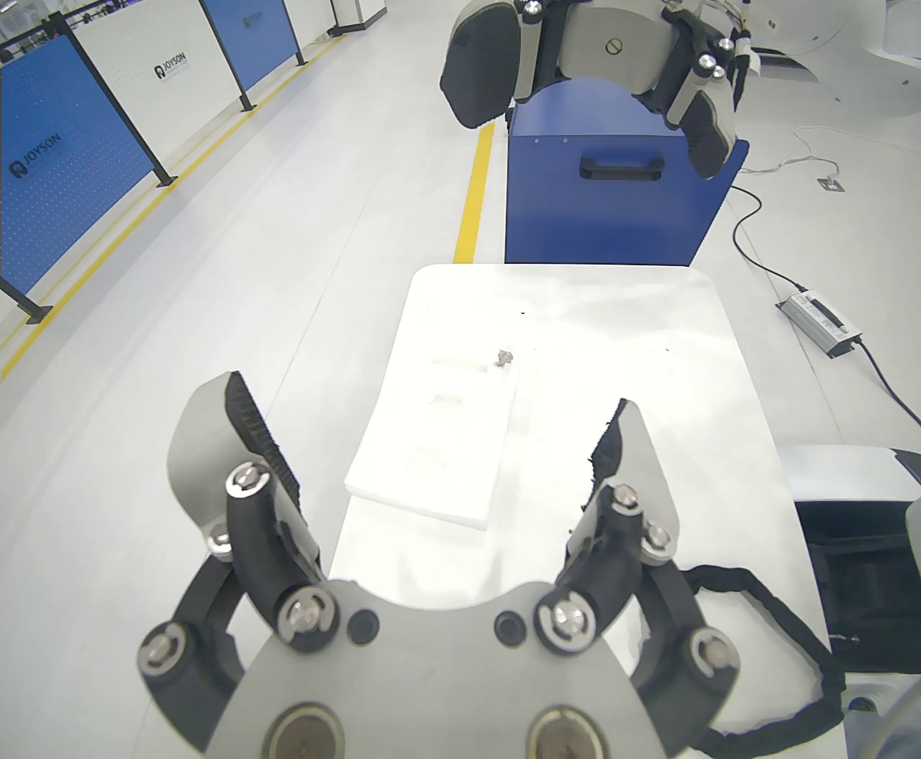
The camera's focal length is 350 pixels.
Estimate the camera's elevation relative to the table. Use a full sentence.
The camera is 48.4 centimetres above the table.
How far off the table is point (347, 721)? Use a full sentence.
Measured up from the table, point (347, 721) is at 41.8 centimetres.
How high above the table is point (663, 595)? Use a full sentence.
Relative to the table, the height of point (663, 595) is 39.3 centimetres.
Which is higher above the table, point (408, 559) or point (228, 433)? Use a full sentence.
The one that's higher is point (228, 433).
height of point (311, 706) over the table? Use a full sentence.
Relative to the table, the height of point (311, 706) is 41.8 centimetres.
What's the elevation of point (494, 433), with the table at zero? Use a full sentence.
Measured up from the table, point (494, 433) is at 3.5 centimetres.
